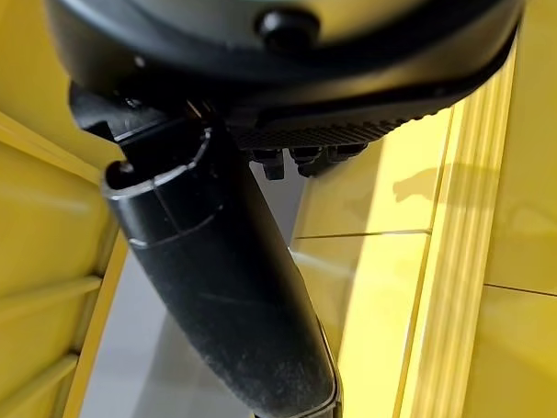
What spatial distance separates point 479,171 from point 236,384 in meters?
0.262

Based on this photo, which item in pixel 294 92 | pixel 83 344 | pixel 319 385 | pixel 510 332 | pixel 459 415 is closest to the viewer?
pixel 294 92

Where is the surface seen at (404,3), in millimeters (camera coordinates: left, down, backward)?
(-19, -31, -43)

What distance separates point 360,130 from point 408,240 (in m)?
0.216

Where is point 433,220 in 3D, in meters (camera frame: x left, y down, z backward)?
(-0.131, 0.010, -0.238)

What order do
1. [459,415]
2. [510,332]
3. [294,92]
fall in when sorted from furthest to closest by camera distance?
[510,332] → [459,415] → [294,92]

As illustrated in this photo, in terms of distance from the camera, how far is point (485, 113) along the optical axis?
252 mm

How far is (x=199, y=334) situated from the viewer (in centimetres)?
6.3

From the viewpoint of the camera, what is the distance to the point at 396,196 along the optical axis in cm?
29.4

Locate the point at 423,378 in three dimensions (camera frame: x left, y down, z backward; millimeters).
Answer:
(-109, 127, -207)

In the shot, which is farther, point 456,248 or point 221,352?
point 456,248

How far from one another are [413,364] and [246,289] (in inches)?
8.41

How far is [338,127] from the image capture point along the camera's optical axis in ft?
0.218

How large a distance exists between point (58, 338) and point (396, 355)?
1.573ft

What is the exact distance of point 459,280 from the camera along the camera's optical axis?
224 mm

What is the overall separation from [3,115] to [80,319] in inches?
15.03

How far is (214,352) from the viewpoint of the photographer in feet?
0.213

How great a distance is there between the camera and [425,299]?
0.221m

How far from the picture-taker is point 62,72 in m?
0.258

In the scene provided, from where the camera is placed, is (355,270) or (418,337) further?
(355,270)

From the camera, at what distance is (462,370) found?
21.3 cm

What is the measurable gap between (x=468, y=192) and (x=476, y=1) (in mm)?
233
